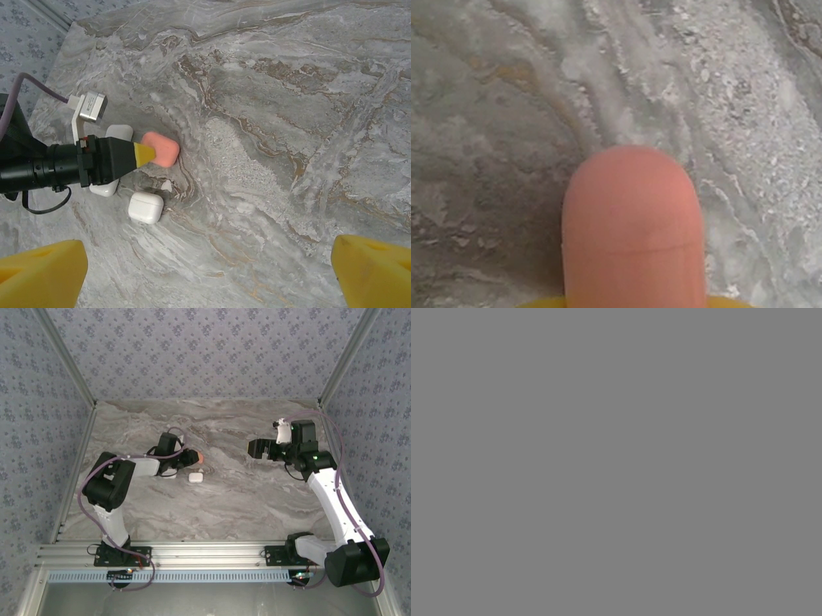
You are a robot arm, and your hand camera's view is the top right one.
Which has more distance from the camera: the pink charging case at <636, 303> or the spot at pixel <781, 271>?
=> Looks like the spot at pixel <781, 271>.
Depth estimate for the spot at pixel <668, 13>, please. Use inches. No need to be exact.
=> It's about 6 inches away.
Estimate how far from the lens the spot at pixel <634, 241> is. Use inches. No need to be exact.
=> Maybe 3 inches.
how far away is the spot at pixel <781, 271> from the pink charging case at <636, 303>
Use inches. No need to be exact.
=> Approximately 5 inches.
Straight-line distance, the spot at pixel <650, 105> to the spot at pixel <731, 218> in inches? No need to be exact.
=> It comes to 2 inches.
